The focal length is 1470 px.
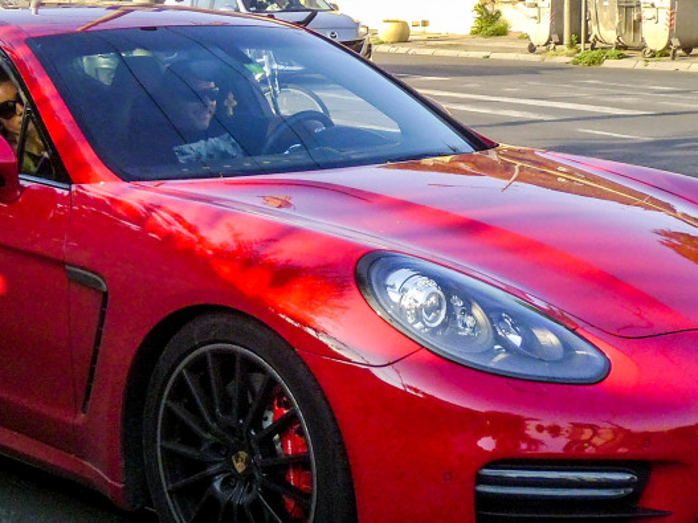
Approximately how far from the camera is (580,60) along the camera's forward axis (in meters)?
25.6

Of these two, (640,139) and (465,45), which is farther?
(465,45)

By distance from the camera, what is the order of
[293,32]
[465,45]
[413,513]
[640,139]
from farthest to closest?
[465,45]
[640,139]
[293,32]
[413,513]

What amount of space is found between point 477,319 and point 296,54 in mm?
1812

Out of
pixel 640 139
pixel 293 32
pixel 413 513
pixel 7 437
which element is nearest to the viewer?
pixel 413 513

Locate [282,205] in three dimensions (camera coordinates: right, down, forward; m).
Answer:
(-0.16, -0.14, 3.56)

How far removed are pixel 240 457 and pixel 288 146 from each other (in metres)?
1.10

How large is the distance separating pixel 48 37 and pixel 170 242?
44.7 inches

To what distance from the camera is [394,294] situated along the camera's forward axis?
317 cm

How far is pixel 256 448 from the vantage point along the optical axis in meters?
3.34

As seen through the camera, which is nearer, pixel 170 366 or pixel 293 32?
pixel 170 366

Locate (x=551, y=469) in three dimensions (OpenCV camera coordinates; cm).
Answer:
(41, 42, 301)

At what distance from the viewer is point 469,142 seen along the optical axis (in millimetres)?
4655

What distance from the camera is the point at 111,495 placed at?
146 inches

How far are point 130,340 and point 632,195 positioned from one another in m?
1.51

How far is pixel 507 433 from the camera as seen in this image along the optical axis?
9.81 ft

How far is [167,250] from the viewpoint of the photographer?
137 inches

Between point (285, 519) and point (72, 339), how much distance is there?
31.0 inches

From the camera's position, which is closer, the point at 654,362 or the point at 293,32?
the point at 654,362

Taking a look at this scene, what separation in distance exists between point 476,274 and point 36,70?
5.20ft

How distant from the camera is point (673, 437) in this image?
3030 millimetres

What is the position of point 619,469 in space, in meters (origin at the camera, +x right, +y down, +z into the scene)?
(0.55, 0.42, 3.03)

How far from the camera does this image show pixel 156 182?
3.78 m
